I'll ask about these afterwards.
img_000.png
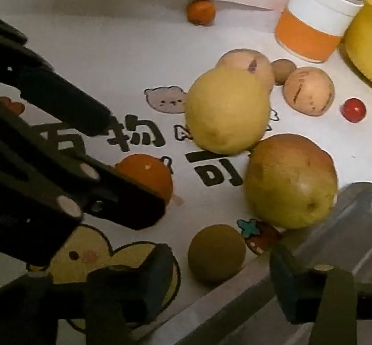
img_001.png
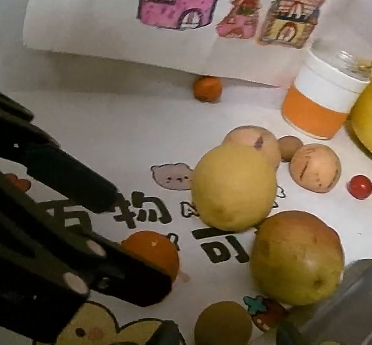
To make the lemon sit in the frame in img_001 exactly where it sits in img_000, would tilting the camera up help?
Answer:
no
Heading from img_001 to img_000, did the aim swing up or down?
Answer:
down
